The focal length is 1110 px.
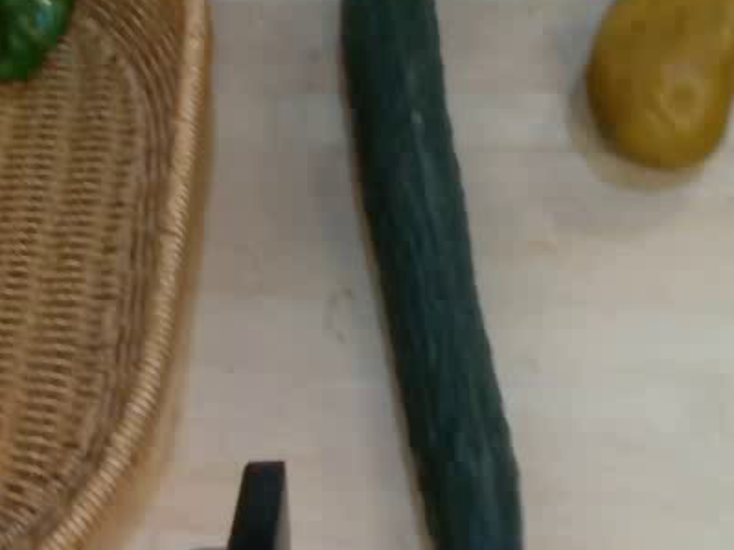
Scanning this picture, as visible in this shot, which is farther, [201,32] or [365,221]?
[365,221]

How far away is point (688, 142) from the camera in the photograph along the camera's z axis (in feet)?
1.372

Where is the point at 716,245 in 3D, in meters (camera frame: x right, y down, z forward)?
(0.135, -0.011, 0.439)

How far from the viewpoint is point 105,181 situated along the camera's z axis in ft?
1.562

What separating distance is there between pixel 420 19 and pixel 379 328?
0.125 m

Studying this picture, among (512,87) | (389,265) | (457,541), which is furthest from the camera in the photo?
(512,87)

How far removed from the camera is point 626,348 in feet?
1.405

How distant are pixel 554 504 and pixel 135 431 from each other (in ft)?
0.507

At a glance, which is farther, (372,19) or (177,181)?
(372,19)

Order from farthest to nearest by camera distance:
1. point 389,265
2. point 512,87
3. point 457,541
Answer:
point 512,87 > point 389,265 > point 457,541

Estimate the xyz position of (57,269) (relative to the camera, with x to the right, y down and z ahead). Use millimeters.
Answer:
(-130, -2, 464)

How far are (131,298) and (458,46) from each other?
0.178 metres

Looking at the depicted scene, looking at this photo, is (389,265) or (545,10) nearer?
(389,265)

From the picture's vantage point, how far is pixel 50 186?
0.479 m

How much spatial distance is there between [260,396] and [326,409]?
27mm

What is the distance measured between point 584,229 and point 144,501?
0.204 metres

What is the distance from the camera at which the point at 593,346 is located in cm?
43.0

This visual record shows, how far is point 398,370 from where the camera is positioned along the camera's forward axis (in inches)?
16.48

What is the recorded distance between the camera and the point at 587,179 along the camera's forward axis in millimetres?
456

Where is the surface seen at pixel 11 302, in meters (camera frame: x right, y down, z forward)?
(-0.148, 0.012, 0.459)

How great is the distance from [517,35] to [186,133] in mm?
166

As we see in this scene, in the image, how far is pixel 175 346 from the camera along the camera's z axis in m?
0.451

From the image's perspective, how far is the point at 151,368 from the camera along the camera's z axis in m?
0.379
